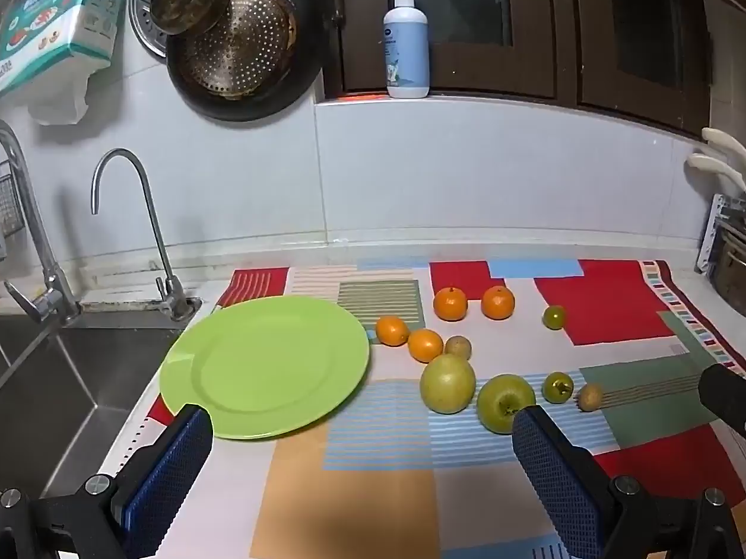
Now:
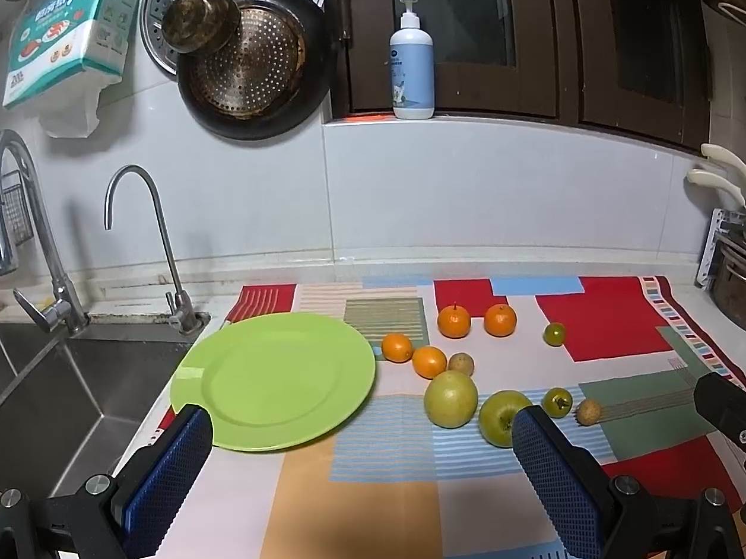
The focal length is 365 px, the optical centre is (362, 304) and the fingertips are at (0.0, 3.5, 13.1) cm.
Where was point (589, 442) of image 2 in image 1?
[590, 429]
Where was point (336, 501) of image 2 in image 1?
[329, 491]
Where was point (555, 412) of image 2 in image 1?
[556, 398]
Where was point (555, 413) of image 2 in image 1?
[556, 398]
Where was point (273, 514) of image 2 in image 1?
[264, 505]
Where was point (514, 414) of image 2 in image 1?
[514, 407]
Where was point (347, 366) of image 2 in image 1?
[340, 351]
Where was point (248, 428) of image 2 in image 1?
[240, 415]
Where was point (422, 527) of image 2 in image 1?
[418, 519]
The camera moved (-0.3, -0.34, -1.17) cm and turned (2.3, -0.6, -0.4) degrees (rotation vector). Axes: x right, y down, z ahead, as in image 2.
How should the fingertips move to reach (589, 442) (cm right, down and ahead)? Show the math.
Match in image 1: (590, 429)
Lens distortion: too large to triangulate
Depth by eye ~ 27.1 cm
Right of the camera ~ 20.9 cm
Down from the camera ~ 12.8 cm
From the fingertips = (right, down, depth) - fingertips = (20.9, 12.8, 27.1) - (0.0, 3.5, 13.1) = (20.9, 9.3, 14.0) cm
Would the fingertips close on that exact spot? no
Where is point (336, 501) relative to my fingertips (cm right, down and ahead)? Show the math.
Match in image 1: (329, 491)
Lens distortion: too large to triangulate
Depth by eye ~ 25.2 cm
Right of the camera ~ -2.0 cm
Down from the camera ~ 15.2 cm
From the fingertips = (right, down, depth) - fingertips = (-2.0, 15.2, 25.2) - (0.0, 3.5, 13.1) = (-2.0, 11.7, 12.1) cm
Would the fingertips close on that exact spot? no
